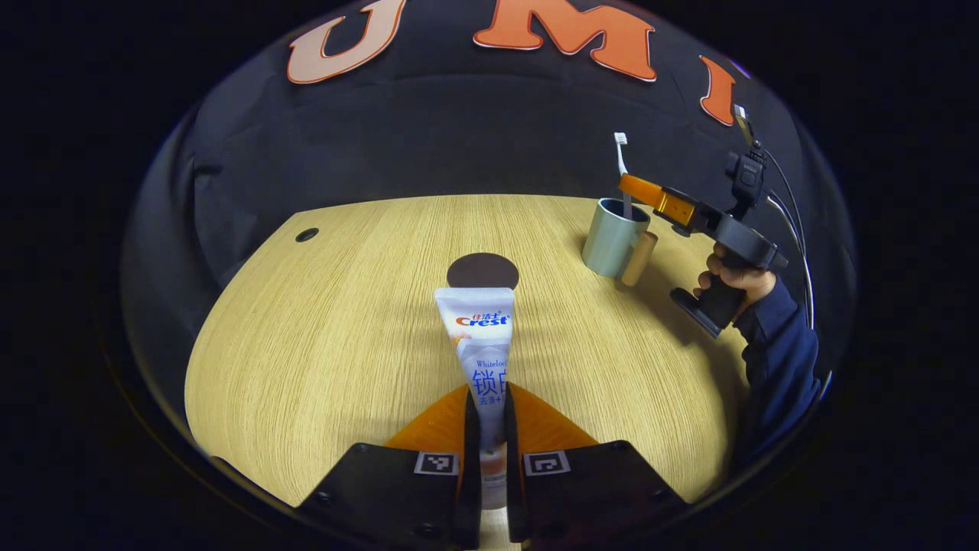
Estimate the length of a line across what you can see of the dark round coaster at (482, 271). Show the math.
Physical span ≈ 10.4 cm
Edge pixels: (447, 269), (518, 271)
Span in pixels = sqrt((518 - 447)^2 + (271 - 269)^2) = 71 px
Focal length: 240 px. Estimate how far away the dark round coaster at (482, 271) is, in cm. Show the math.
Distance from the camera = focal length * physical span / span in pixels = 240 * 10.4 / 71 = 35.2 cm
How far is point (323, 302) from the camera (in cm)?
29.1
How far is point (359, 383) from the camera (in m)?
0.211
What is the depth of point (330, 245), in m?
0.398
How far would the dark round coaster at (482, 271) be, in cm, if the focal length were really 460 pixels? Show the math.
Distance from the camera = focal length * physical span / span in pixels = 460 * 10.4 / 71 = 67.4 cm
